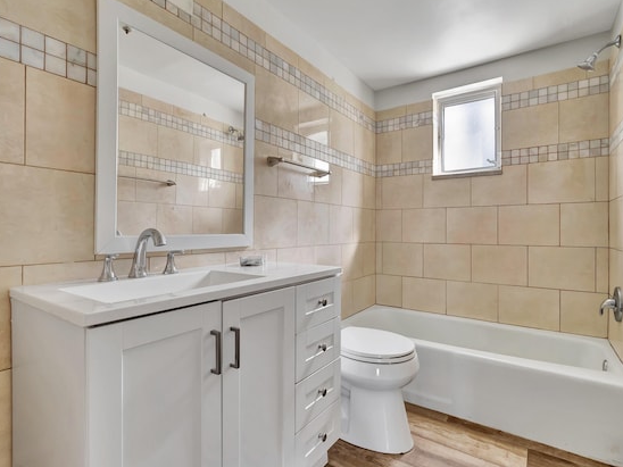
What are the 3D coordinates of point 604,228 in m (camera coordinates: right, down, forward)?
(1.91, -0.03, 2.11)

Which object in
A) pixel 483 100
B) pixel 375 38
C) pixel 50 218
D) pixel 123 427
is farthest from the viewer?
pixel 483 100

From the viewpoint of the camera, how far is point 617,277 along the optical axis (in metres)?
1.89

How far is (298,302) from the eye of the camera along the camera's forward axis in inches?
52.0

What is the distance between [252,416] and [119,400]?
0.49 metres

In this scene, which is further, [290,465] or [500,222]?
[500,222]

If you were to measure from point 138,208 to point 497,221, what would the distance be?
2396 mm

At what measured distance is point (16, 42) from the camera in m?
1.03

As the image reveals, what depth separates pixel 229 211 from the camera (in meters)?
1.66

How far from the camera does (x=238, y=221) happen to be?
5.57 feet

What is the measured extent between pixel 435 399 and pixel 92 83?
238 centimetres

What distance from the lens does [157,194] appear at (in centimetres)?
139

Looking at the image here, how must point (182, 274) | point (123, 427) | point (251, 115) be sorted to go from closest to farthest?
1. point (123, 427)
2. point (182, 274)
3. point (251, 115)

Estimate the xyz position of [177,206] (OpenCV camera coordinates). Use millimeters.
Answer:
(-580, -118, 1459)

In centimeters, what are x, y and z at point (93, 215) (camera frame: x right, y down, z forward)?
(-77, -6, 119)

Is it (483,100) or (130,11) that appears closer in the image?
(130,11)

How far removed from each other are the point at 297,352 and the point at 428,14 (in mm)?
2031

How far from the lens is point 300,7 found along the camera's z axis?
75.9 inches

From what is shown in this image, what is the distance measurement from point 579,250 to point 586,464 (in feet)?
4.18

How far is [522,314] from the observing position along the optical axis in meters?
2.39

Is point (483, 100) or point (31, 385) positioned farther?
point (483, 100)

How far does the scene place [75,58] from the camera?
1.16m

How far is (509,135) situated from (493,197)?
0.46 m
